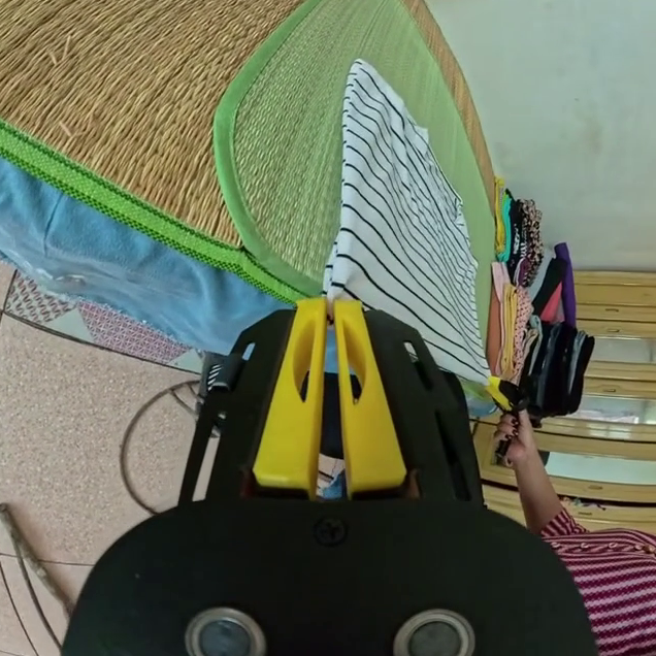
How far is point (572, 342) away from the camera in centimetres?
101.1

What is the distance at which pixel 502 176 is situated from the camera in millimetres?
1033

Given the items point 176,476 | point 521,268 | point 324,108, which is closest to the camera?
point 324,108

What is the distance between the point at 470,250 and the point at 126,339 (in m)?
0.851

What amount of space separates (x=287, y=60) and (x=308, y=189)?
0.124 meters

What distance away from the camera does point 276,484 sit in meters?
0.063

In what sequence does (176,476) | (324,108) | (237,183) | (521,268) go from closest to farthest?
(237,183)
(324,108)
(176,476)
(521,268)

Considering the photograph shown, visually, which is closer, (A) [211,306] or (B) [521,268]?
(A) [211,306]

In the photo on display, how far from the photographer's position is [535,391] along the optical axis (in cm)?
108.7

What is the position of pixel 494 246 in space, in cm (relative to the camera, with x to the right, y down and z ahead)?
(65.3, -31.5, 99.4)

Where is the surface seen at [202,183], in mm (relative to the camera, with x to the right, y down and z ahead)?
(-73, -83, 145)

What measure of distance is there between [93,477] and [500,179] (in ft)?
5.696

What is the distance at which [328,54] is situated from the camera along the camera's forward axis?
218mm

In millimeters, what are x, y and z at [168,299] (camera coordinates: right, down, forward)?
(-135, -23, 222)

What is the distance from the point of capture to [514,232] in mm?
993

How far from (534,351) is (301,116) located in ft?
4.437

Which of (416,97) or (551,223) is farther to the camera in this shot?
(551,223)

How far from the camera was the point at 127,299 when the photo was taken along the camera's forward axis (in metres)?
0.257

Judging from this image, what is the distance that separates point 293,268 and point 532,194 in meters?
1.409

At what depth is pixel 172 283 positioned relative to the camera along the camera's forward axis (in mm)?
172

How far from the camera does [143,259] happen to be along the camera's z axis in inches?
5.60

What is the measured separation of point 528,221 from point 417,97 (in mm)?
881

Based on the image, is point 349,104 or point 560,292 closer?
point 349,104
